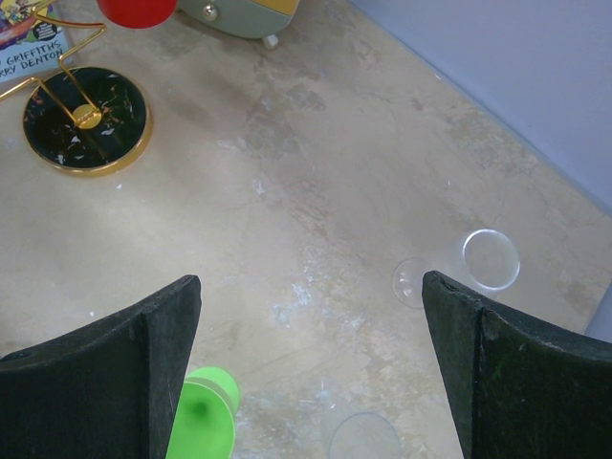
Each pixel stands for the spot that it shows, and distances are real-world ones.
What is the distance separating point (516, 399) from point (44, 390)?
9.2 cm

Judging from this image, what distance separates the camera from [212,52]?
564 millimetres

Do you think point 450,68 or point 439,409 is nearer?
point 439,409

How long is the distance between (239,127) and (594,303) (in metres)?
0.59

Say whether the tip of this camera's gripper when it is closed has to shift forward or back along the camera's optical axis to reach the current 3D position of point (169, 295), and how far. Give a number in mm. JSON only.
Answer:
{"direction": "back", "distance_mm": 31}

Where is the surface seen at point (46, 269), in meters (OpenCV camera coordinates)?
(-0.328, 0.043, 0.457)

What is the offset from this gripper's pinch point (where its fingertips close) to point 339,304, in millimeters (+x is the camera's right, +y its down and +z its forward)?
(38, 77, 349)

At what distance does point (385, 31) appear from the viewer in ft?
2.04

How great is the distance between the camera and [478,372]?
3.90 inches

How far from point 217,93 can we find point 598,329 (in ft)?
2.16

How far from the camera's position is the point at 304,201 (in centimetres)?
52.7

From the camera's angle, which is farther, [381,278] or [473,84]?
[473,84]

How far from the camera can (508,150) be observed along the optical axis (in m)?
0.60

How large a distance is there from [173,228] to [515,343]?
0.47 meters

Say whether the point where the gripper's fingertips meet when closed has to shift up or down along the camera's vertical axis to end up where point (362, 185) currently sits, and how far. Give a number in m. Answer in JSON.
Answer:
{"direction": "up", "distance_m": 0.087}

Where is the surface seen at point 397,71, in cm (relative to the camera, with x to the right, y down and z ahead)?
(13.7, -26.4, 60.5)

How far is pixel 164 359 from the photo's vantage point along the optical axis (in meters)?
0.11

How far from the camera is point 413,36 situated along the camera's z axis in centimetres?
61.5

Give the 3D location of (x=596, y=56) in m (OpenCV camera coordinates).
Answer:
(0.361, -0.226, 0.472)

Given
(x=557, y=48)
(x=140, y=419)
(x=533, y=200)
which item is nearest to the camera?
(x=140, y=419)

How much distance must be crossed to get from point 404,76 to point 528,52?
17.6cm

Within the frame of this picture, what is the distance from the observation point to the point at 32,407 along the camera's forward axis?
2.38 inches

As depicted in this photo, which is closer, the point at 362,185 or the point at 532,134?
the point at 362,185

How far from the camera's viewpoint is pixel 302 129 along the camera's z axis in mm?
554

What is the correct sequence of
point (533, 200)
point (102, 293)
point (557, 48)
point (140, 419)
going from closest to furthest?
point (140, 419) < point (102, 293) < point (557, 48) < point (533, 200)

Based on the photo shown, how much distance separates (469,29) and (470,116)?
0.13m

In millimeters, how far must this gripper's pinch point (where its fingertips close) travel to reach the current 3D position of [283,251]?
358
